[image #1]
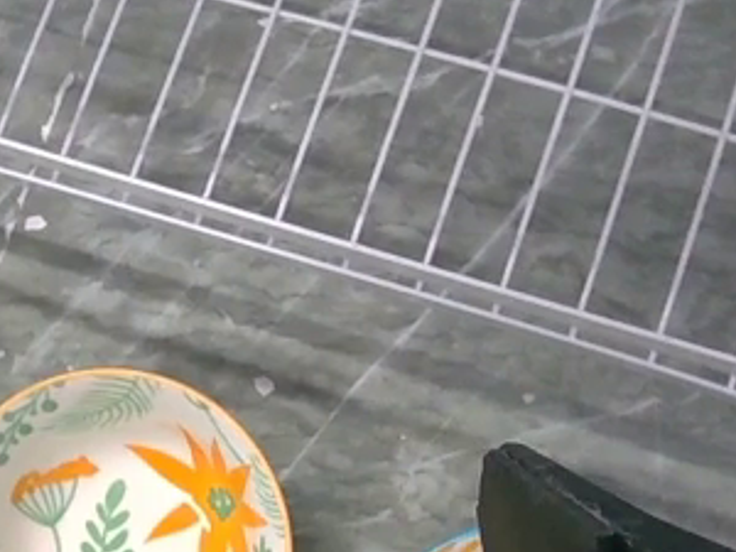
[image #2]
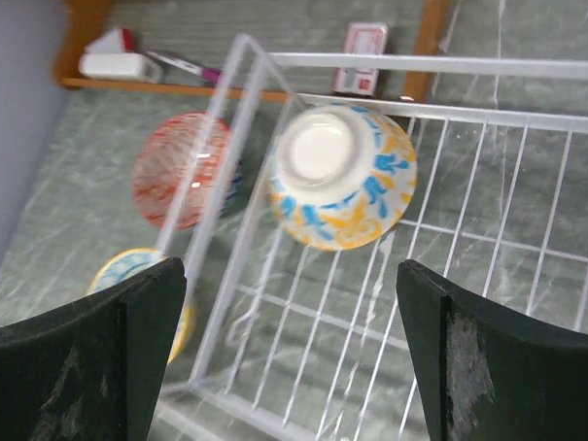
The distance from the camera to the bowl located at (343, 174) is 25.1 centimeters.
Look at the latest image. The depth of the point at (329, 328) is 32.8 centimeters.
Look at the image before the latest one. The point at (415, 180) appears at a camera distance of 38.1 centimeters.
